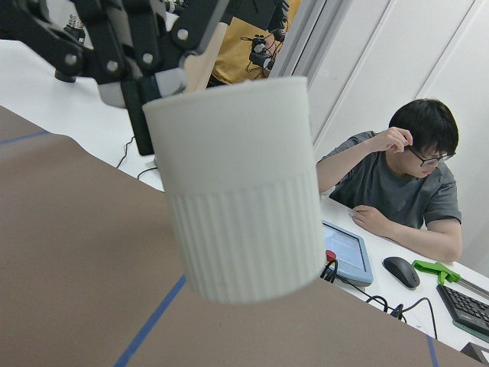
Prompt: How wide is the cup from the gripper's point of view? Give it in cm. Round it.
Response: 6cm

Prompt: Please report the distance between the lens and the cup. Give it in cm. Round it.
Response: 12cm

